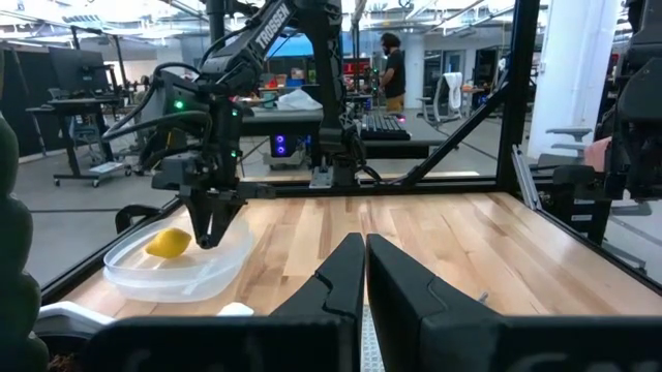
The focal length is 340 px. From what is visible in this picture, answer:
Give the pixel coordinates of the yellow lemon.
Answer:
(169, 245)

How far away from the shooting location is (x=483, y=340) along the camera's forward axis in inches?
1.48

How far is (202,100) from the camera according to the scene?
0.423 m

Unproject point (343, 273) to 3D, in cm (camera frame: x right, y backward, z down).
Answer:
(0.2, -7.6, 1.9)

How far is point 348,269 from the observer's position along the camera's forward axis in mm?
78

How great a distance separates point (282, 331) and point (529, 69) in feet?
2.560

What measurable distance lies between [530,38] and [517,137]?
19.6 cm

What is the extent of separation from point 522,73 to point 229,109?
57.7 centimetres

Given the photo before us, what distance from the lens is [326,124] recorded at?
2.320ft

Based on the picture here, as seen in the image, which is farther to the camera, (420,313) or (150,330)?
(420,313)

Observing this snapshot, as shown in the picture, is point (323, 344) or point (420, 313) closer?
point (323, 344)

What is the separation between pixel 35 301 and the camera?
0.144 metres

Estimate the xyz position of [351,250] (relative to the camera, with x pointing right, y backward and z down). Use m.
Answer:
(0.005, -0.091, 0.017)

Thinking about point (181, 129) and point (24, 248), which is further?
point (181, 129)

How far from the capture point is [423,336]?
0.055 metres

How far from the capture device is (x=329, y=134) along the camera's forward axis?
71.6 cm

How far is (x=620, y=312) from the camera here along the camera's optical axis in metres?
0.394
